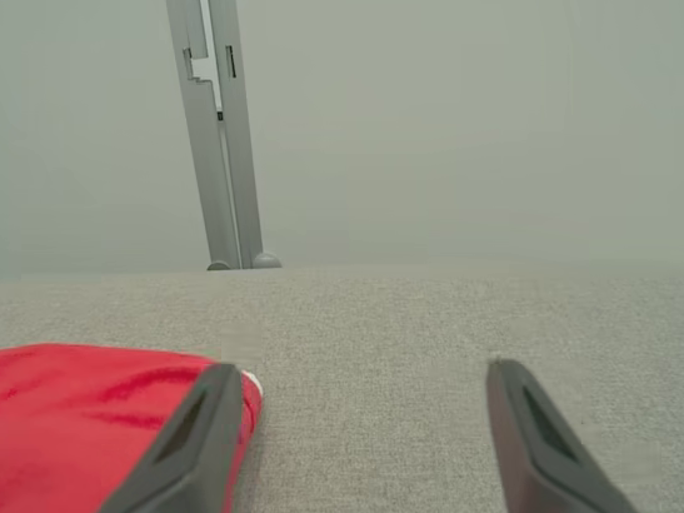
[INFO] measured depth of the spot at pixel column 342, row 368: 343 mm
[INFO] estimated depth of the spot at pixel column 478, row 81: 705 mm
[INFO] the spot at pixel column 447, row 154 distance to camera: 736 mm
[INFO] range the spot at pixel column 478, row 81 to the spot at pixel column 124, row 160: 422 mm
